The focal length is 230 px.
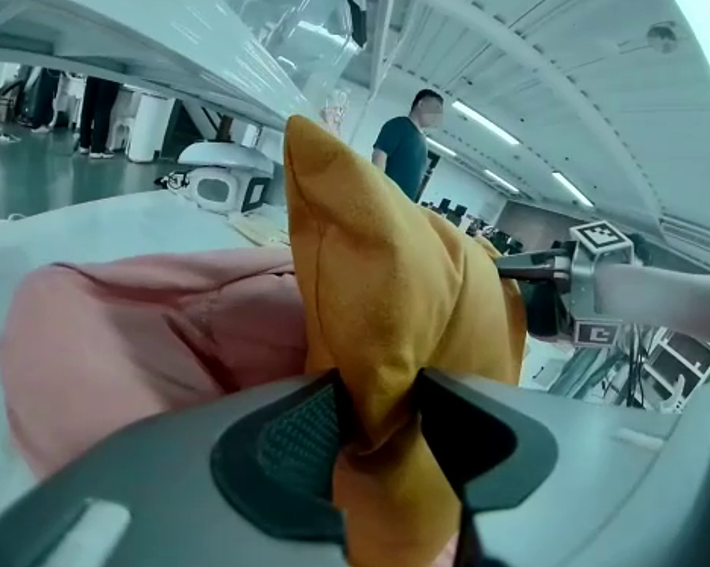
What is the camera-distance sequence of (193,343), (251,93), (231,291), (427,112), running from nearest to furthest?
(193,343) → (231,291) → (251,93) → (427,112)

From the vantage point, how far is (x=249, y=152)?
0.790 metres

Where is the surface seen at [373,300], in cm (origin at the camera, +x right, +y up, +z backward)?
(0.8, -0.7, -9.2)

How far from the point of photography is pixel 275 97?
22.3 cm

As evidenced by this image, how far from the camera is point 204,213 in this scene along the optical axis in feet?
2.365

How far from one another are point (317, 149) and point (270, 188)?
3.910ft

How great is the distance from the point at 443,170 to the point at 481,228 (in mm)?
1510

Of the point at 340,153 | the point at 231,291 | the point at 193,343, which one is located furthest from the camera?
the point at 231,291

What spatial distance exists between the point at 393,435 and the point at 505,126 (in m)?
4.608

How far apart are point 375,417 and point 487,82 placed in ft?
12.369

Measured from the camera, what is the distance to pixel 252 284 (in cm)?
16.2

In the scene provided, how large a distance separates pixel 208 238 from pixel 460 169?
5.105m

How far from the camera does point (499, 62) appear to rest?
1.590m

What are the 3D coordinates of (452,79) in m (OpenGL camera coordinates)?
(1.372, 2.994, -2.414)

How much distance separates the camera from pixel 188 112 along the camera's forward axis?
2994 mm

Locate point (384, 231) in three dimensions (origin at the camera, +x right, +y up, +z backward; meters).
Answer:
(0.012, 0.021, -0.090)

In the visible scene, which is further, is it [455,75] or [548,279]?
[455,75]

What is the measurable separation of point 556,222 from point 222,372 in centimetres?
597.6

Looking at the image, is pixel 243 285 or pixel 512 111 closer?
pixel 243 285

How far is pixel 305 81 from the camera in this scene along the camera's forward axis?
1.275ft

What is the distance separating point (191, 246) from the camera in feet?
1.765

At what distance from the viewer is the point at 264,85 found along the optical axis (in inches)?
7.44

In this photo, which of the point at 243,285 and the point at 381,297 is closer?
the point at 381,297
